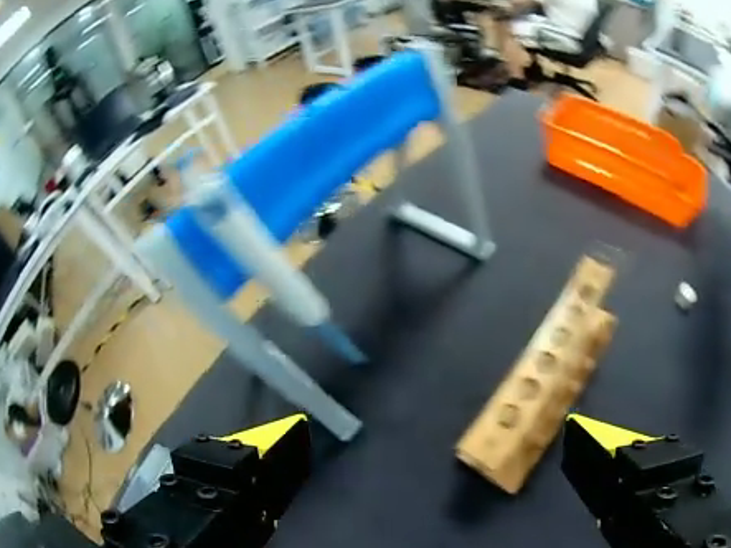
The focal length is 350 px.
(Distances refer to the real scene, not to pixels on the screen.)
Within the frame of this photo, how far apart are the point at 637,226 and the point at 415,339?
0.39 m

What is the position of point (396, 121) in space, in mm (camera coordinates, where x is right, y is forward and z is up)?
(22, 281, 131)

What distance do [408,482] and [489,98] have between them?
8.083 ft

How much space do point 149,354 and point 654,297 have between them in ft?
6.28

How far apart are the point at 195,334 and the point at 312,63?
108.48 inches

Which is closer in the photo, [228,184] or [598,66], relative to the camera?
[228,184]

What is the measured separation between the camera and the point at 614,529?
1.92 inches

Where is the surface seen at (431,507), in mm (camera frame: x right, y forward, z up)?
(56, 289, -233)

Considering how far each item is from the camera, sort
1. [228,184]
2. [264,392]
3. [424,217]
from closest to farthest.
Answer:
1. [228,184]
2. [264,392]
3. [424,217]

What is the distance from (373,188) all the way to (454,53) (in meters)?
1.44

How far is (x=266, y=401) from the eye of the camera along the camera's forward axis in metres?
0.40

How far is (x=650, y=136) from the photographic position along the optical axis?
43.6cm

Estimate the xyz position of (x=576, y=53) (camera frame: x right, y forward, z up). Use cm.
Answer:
(123.5, 159.2, 144.2)

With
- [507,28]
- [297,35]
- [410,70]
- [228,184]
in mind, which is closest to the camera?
[228,184]

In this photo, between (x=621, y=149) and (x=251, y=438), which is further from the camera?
(x=621, y=149)

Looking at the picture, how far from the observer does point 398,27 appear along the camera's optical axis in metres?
3.61

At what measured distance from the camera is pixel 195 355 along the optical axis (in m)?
1.42

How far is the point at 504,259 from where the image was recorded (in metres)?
0.44

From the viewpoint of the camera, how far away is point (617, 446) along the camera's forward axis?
0.196 feet

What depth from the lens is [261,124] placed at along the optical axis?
101.48 inches

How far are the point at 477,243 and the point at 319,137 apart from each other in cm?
26.6

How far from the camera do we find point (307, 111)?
23.3 centimetres

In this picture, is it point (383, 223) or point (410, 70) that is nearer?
point (410, 70)
